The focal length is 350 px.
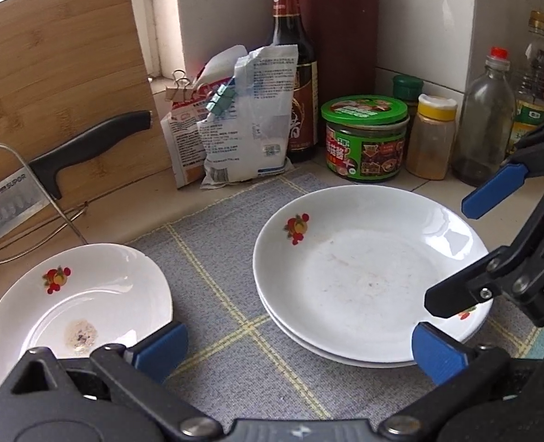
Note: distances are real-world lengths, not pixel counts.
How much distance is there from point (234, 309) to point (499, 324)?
8.11 inches

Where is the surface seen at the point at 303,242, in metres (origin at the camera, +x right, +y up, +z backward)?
(0.026, -0.018, -0.288)

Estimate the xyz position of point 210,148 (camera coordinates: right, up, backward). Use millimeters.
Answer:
(-68, 80, -376)

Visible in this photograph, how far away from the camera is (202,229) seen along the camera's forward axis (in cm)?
34.2

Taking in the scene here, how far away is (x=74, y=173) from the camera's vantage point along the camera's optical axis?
0.975 ft

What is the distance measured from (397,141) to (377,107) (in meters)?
0.048

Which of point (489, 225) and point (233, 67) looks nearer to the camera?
point (489, 225)

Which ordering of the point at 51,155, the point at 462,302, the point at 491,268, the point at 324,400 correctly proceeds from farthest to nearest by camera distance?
the point at 51,155, the point at 324,400, the point at 462,302, the point at 491,268

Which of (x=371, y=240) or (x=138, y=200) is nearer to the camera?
(x=371, y=240)

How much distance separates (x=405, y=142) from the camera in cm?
40.6

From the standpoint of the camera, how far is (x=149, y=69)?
47.5 cm

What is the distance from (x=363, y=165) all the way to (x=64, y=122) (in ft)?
1.058

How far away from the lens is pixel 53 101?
0.916 ft

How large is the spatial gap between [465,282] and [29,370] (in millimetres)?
169

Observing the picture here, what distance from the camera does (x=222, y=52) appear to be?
1.316 ft

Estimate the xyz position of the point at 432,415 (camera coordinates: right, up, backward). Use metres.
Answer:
(0.032, -0.039, -0.057)

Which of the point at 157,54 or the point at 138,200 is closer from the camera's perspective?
the point at 138,200

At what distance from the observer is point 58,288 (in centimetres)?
26.9

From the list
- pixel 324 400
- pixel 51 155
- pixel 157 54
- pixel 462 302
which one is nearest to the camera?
pixel 462 302

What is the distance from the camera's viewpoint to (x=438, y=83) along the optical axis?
0.387m

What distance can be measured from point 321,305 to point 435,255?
0.109 meters

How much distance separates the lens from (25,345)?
0.727 feet

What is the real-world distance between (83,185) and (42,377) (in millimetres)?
272
